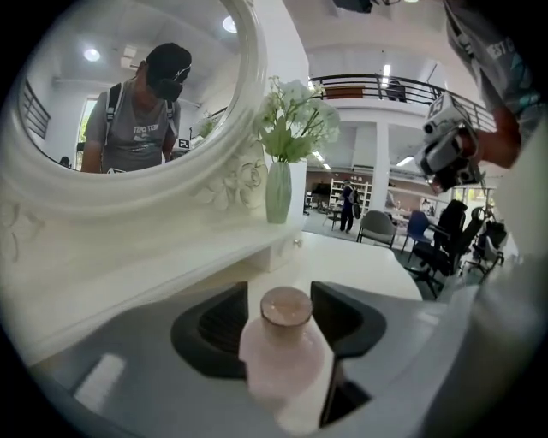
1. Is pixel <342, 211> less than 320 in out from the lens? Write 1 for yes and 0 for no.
1
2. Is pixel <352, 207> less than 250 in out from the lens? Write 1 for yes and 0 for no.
1
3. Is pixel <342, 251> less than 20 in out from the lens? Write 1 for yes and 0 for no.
1
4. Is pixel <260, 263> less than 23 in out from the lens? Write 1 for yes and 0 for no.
1
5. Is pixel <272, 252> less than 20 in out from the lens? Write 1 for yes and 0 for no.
1
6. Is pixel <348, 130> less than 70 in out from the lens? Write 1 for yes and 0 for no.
0
